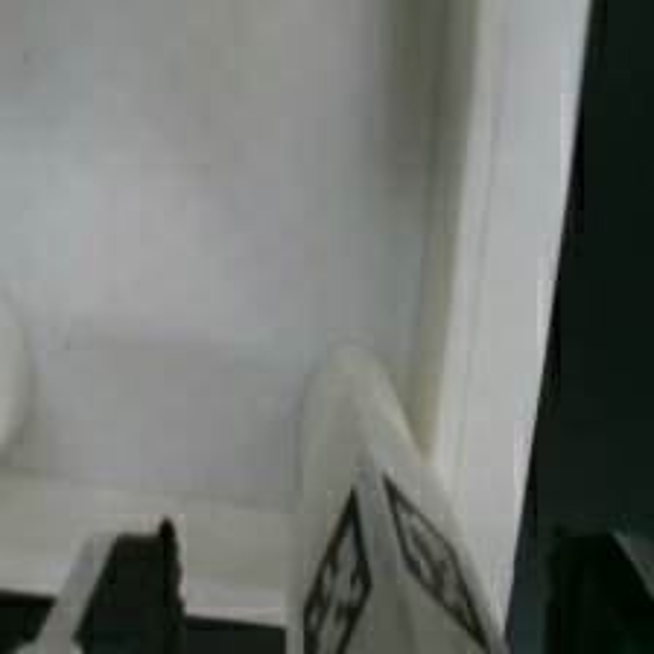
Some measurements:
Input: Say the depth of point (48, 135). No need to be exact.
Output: About 13 cm.
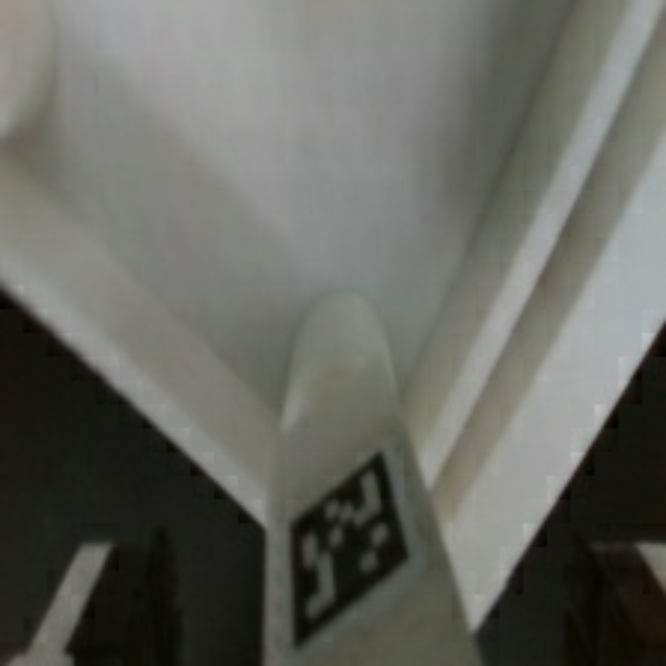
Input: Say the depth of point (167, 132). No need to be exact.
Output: About 13 cm.
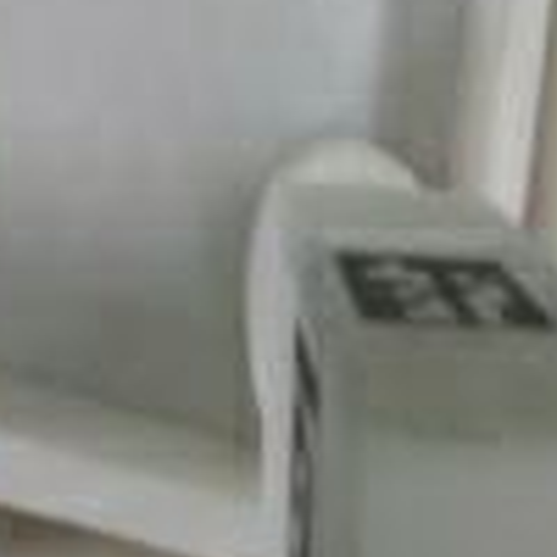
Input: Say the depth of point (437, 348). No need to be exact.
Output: About 8 cm.
